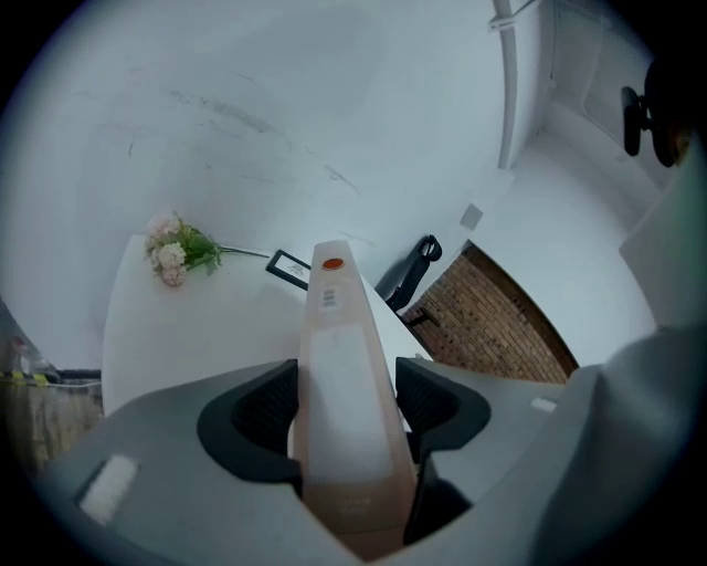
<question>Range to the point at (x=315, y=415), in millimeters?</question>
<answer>I'd estimate 71mm.</answer>
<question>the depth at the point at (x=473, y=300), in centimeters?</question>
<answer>I'd estimate 146.7cm.</answer>
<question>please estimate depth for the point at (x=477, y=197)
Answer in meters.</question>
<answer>It's about 1.179m away.</answer>
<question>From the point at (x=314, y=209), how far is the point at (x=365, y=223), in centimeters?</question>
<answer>About 24.4cm, straight-line.</answer>
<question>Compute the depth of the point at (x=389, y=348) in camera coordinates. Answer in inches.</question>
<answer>About 19.0in from the camera.</answer>
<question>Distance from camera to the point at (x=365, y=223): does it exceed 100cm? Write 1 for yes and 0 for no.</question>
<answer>0</answer>
